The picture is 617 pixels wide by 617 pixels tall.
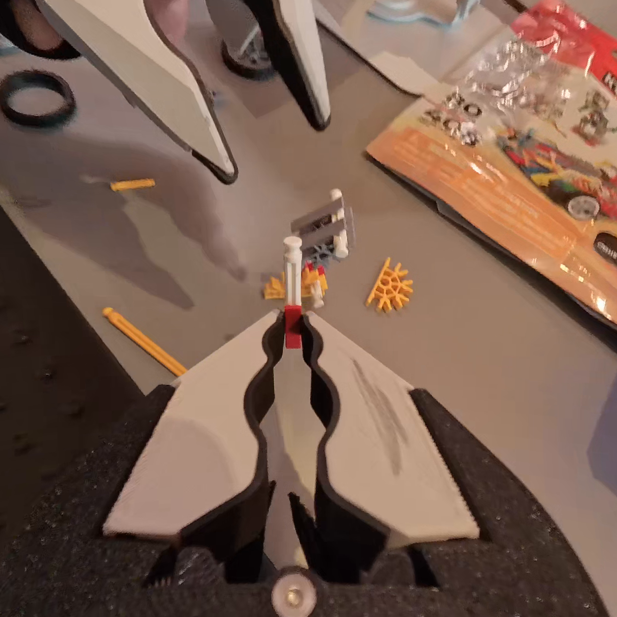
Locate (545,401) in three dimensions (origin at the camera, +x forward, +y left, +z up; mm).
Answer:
(236, -147, -61)

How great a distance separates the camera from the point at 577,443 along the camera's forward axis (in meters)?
0.226

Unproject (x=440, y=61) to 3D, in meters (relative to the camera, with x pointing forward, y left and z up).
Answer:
(0.368, -0.114, 0.210)

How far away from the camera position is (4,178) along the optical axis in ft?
0.759

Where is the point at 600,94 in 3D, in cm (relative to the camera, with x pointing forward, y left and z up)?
(38.4, -26.6, 18.9)

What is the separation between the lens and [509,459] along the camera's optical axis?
8.38 inches

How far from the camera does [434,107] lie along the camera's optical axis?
0.329 m

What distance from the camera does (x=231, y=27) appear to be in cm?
16.0

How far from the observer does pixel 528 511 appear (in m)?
0.064

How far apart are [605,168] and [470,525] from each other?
0.383 m

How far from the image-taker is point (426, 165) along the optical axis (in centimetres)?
29.3

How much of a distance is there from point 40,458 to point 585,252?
0.346 m

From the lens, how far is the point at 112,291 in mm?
213

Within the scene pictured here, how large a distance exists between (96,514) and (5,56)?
343 mm

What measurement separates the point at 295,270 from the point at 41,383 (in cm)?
12.9

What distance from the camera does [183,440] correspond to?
0.250 feet
